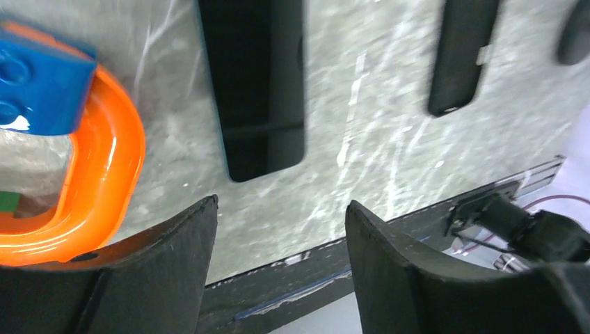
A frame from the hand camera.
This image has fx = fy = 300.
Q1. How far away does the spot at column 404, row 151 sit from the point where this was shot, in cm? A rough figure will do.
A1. around 34 cm

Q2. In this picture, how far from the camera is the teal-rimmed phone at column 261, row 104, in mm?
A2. around 223 mm

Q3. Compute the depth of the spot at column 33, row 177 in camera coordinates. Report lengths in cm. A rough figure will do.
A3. around 17 cm

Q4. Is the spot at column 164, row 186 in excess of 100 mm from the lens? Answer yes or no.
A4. yes

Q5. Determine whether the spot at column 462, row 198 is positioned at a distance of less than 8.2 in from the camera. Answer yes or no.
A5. no

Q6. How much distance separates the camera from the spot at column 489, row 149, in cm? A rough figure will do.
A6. around 45 cm

